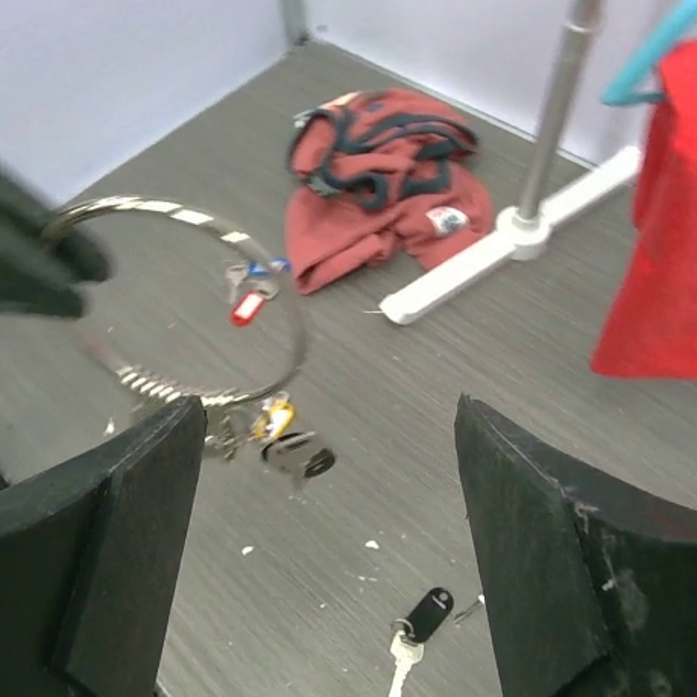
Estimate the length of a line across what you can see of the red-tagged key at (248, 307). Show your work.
True size ≈ 4.3 cm
Edge pixels: (234, 325), (259, 295)
Size in pixels = √((259 - 234)² + (325 - 295)²) = 39 px
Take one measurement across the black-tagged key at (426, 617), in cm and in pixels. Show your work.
True size ≈ 4.7 cm
Edge pixels: (408, 639), (447, 593)
Size in pixels = √((447 - 408)² + (639 - 593)²) = 60 px
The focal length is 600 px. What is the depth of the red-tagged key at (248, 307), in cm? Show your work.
Distance from the camera = focal length × true size / size in pixels = 600 × 4.3 / 39 = 66.2 cm
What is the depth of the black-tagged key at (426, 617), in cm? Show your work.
Distance from the camera = focal length × true size / size in pixels = 600 × 4.7 / 60 = 47.0 cm
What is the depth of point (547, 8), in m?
0.659
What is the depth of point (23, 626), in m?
0.066
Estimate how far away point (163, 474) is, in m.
0.117
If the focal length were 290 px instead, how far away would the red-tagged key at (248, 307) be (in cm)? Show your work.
Distance from the camera = focal length × true size / size in pixels = 290 × 4.3 / 39 = 32.0 cm
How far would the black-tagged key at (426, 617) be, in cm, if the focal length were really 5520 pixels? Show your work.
Distance from the camera = focal length × true size / size in pixels = 5520 × 4.7 / 60 = 432.4 cm
